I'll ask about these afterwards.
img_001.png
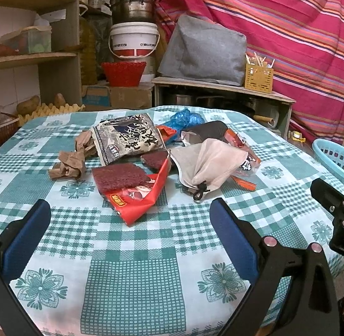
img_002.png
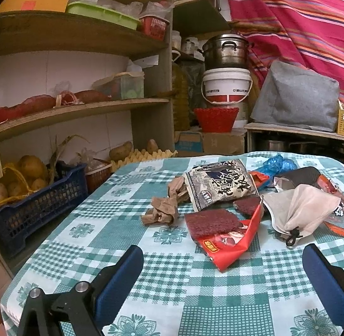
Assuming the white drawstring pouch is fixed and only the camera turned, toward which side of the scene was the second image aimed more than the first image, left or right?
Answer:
left
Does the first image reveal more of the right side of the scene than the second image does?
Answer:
yes
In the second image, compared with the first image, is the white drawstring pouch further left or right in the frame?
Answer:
right
